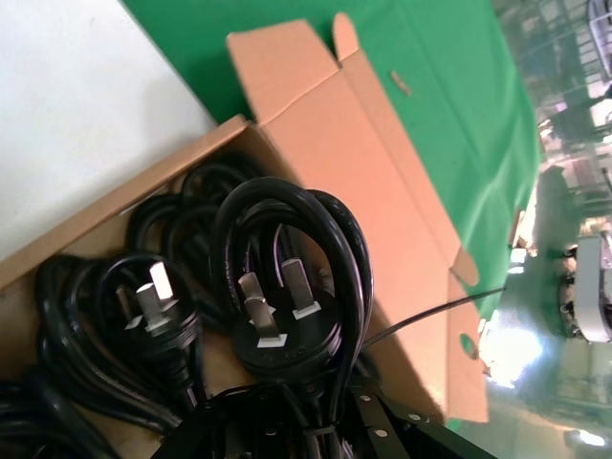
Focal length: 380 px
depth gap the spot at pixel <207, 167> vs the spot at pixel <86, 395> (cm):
4.0
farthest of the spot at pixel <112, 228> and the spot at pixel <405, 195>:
spot at pixel <405, 195>
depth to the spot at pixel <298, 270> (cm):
12.1
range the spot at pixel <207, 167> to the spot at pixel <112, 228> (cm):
5.6
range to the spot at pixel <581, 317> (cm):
275.5
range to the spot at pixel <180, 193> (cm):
19.9
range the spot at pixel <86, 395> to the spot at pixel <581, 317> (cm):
340.9
